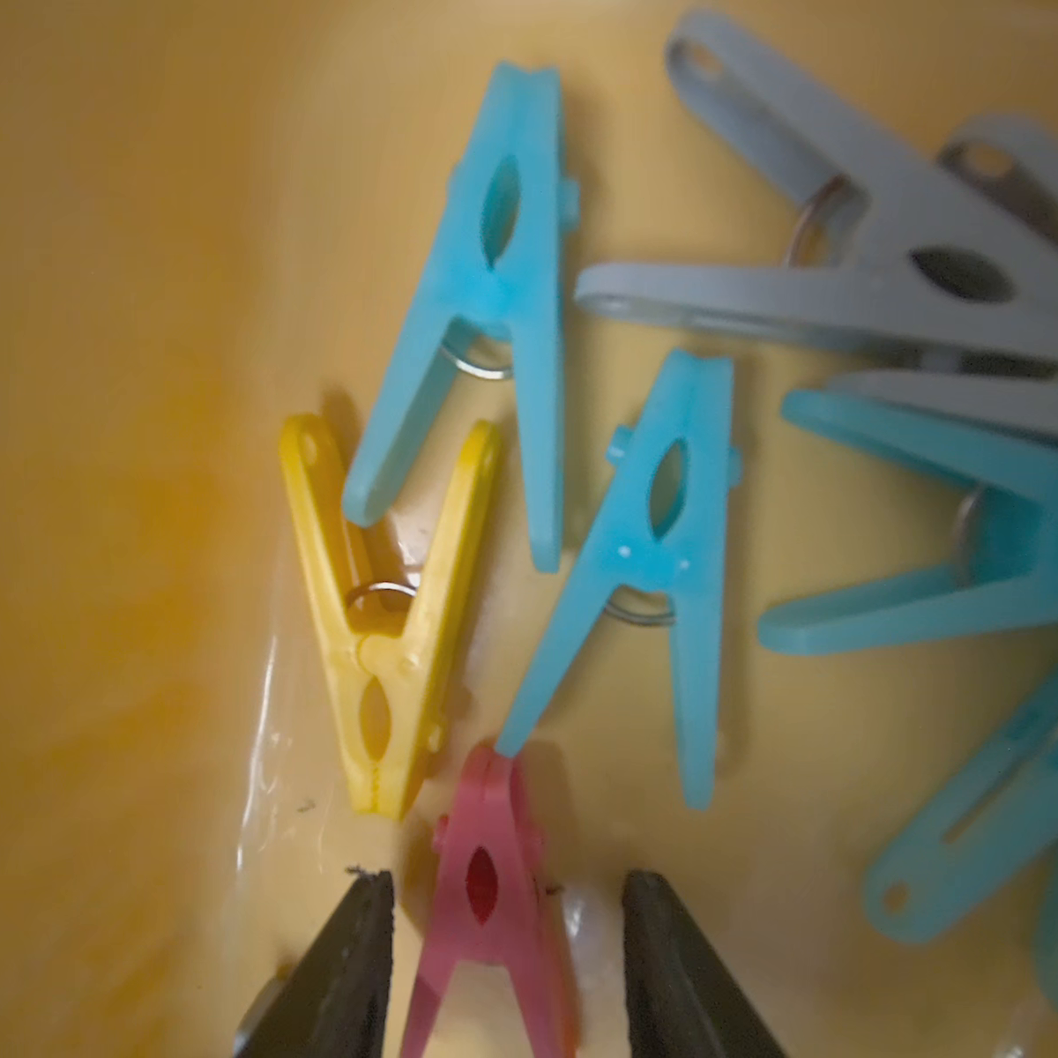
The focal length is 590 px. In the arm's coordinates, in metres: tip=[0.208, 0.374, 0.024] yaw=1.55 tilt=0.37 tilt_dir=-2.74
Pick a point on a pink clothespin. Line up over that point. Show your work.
Pink clothespin: pixel (485, 923)
Where the gripper would land: (510, 897)
Offset right in the picture ≈ -0.003 m
Offset up in the picture ≈ 0.000 m
Picture right, in the arm's axes = (cos(yaw), sin(yaw)) = (cos(1.55), sin(1.55)) = (0.021, 1.000)
Picture up, in the arm's axes = (-sin(yaw), cos(yaw)) = (-1.000, 0.021)
Move = offset right · picture right + offset up · picture up = -0.003 · (0.021, 1.000) + 0.000 · (-1.000, 0.021) = (0.000, -0.003) m
Target = tip + move = (0.208, 0.374) + (0.000, -0.003) = (0.208, 0.371) m
Distance to move = √(0.000² + (-0.003)²) = 0.003 m
Lined up before the move (within 0.02 m)? 0.003 < 0.02, so yes
